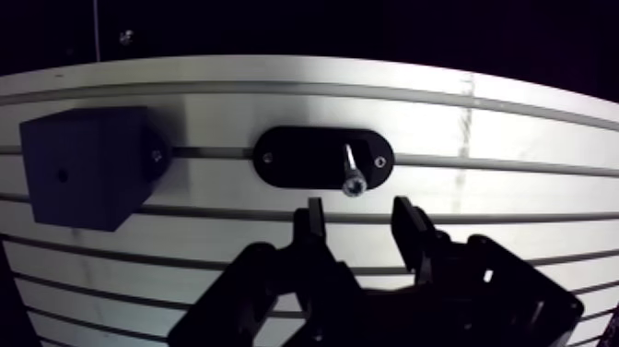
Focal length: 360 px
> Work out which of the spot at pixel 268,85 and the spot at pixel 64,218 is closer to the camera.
spot at pixel 64,218
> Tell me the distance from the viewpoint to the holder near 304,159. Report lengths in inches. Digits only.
10.1
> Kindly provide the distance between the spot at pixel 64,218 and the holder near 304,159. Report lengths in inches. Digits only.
7.0
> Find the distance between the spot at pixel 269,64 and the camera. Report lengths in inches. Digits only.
9.7
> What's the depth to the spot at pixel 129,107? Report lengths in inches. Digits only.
9.8
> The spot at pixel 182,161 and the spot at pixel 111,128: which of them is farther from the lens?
spot at pixel 182,161
